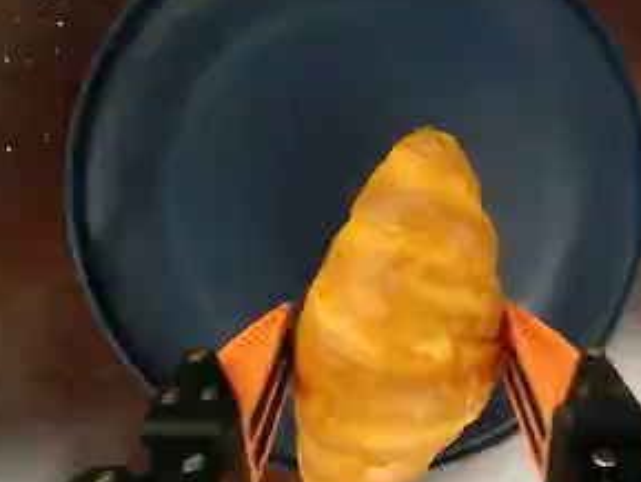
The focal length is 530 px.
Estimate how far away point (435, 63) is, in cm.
23.6
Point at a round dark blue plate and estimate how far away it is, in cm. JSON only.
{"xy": [333, 23], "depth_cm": 22.9}
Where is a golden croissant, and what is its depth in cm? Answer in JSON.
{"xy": [398, 332], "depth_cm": 15.8}
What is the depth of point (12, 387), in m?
0.25
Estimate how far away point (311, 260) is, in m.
0.25
